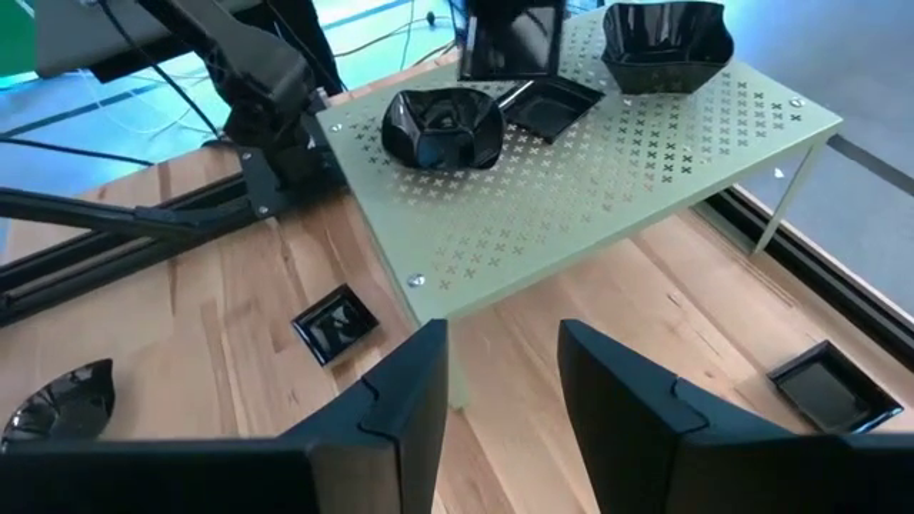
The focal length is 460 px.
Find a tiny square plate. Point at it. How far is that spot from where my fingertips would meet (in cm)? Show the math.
Where the fingertips would meet: at (511, 336), depth ≈ 10.9 cm
Tiny square plate: at (337, 320), depth ≈ 42.7 cm
Ahead = object depth − fingertip depth = 42.7 − 10.9 = 31.8 cm
Right of the fingertips ≈ -13.0 cm
Down from the fingertips ≈ 4.0 cm
Distance = √(ahead² + right² + down²) = √(31.8² + (-13.0)² + 4.0²) = 34.6 cm
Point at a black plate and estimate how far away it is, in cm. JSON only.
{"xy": [823, 384], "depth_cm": 34.8}
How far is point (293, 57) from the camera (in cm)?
45.3
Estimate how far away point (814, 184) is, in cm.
156.8
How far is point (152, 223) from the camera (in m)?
0.48
